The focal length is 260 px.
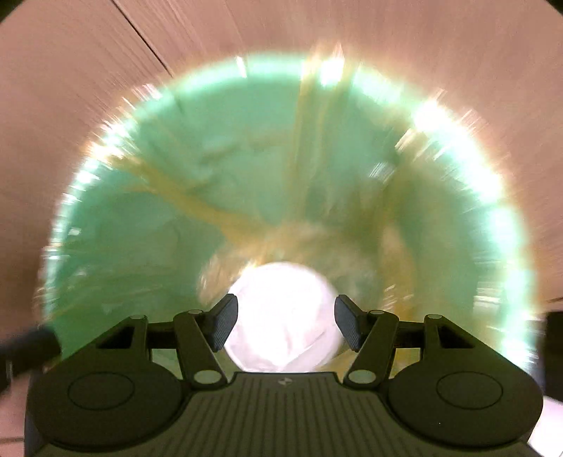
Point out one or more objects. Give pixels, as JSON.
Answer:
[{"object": "white crumpled wad", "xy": [282, 316]}, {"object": "clear bag", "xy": [310, 116]}, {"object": "green bin", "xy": [183, 148]}]

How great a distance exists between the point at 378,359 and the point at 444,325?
30mm

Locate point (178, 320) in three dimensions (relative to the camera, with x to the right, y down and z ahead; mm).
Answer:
(-39, 30, 86)

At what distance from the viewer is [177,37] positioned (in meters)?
0.151

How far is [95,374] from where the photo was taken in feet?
0.146

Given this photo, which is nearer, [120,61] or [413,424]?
[413,424]

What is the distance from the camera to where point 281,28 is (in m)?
0.128

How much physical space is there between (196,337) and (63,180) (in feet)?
0.713

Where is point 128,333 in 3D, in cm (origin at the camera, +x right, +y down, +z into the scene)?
(-5.3, 3.3, 7.3)

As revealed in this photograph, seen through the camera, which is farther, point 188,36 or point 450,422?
point 188,36

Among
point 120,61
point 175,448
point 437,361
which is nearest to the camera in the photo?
point 175,448

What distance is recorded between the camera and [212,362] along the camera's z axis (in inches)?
2.42

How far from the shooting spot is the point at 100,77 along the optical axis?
14.8 centimetres

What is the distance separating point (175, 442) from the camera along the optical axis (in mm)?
33

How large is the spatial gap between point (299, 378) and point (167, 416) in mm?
31

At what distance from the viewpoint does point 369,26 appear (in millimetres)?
101

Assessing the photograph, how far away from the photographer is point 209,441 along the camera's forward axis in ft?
0.113
